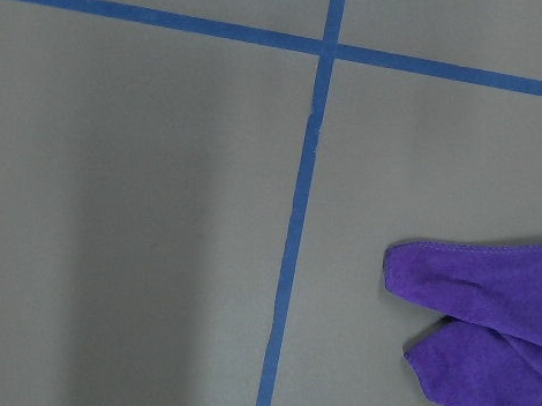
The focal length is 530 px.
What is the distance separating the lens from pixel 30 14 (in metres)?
0.358

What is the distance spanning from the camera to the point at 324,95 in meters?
0.356

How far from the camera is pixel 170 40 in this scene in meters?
0.357

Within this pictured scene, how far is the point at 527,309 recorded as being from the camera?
0.345 m

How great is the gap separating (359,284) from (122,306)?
16.3 cm

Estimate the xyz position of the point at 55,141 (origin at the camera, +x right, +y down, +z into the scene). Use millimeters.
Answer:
(-143, -41, 362)

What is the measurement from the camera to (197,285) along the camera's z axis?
36.5 centimetres

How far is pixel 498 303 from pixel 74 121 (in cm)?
30.7

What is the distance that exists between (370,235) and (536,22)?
180 mm

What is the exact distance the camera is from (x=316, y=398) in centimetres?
36.9

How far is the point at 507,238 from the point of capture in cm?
36.2

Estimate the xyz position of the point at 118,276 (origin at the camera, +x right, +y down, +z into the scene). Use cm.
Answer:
(-10.4, 5.0, 36.6)

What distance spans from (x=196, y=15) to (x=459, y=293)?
0.253m

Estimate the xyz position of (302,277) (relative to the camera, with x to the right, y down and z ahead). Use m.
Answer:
(0.022, 0.051, 0.364)

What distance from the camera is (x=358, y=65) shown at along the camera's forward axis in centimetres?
35.5

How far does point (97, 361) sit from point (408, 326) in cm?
21.7

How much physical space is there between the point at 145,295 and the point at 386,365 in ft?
0.570

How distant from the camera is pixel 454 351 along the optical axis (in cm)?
35.4
